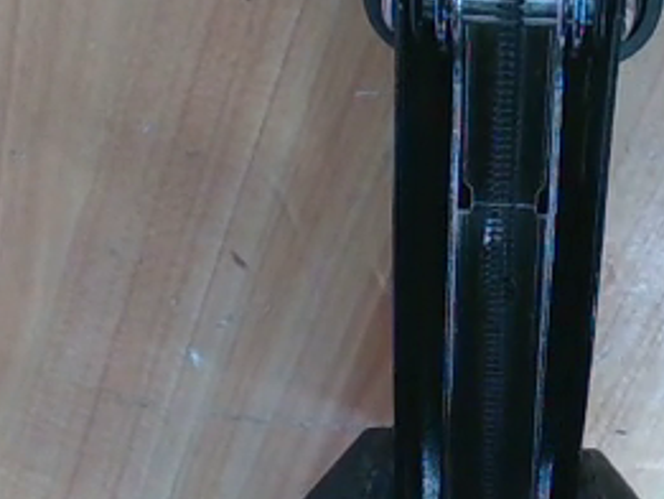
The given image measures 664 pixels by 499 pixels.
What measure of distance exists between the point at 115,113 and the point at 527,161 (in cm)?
6.2

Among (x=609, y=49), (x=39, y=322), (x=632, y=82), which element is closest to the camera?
(x=609, y=49)

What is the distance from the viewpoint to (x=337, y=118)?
5.55 inches

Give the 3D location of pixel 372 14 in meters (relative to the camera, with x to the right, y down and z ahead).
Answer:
(0.005, -0.026, 0.115)

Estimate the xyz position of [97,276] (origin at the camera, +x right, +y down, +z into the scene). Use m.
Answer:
(-0.034, 0.004, 0.153)

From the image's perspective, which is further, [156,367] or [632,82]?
[156,367]

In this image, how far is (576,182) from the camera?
0.358ft

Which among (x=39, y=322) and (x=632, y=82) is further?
(x=39, y=322)

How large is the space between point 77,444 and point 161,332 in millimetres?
25

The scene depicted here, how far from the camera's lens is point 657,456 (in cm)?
15.4

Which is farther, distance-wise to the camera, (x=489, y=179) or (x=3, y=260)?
(x=3, y=260)

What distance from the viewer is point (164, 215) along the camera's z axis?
0.15 meters

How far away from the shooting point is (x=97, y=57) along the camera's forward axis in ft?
0.47

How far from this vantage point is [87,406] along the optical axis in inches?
6.31

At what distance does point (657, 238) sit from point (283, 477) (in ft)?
0.23

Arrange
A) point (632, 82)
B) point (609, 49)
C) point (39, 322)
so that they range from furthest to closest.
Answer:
point (39, 322) → point (632, 82) → point (609, 49)

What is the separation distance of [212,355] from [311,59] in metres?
0.05

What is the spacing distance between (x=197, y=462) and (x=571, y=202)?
0.267 ft

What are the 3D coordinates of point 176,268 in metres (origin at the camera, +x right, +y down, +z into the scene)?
(-0.022, 0.003, 0.151)

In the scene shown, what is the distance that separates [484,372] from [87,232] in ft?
0.21

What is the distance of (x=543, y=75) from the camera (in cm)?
10.6

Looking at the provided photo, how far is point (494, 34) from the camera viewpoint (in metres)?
0.10

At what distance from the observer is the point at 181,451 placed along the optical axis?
0.530ft
